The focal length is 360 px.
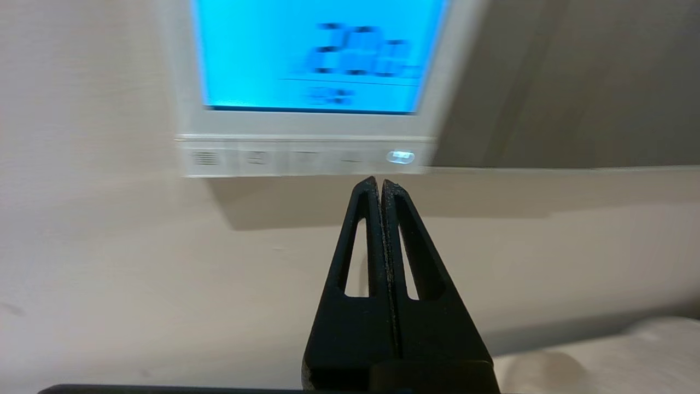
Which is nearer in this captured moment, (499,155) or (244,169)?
(244,169)

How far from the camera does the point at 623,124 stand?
14.7cm

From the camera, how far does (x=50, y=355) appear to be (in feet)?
0.63

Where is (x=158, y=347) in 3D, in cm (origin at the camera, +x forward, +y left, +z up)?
(20.8, 11.4, -8.6)

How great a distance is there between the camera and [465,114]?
0.419 ft

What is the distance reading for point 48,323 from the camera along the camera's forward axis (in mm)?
175

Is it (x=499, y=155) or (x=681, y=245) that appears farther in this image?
(x=681, y=245)

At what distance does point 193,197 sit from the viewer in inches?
5.67

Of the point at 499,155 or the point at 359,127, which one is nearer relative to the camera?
the point at 359,127

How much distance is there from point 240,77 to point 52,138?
0.235ft

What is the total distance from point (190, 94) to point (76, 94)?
0.136 ft

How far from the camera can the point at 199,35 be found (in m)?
0.09

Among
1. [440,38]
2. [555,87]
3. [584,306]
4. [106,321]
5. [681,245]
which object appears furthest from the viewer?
[584,306]

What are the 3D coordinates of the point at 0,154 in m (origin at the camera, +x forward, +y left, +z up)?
(0.117, 0.116, 0.016)

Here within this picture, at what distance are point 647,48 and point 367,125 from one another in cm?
10.6

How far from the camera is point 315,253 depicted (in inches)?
7.21

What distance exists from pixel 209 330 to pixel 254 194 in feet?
0.35

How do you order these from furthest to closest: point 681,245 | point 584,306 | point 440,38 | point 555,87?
point 584,306
point 681,245
point 555,87
point 440,38

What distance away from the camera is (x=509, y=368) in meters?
0.27

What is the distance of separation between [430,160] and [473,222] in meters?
0.07

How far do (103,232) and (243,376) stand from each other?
0.516ft

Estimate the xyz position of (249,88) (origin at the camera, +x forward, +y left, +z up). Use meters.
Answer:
(0.102, 0.029, 0.033)

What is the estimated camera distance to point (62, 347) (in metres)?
0.19
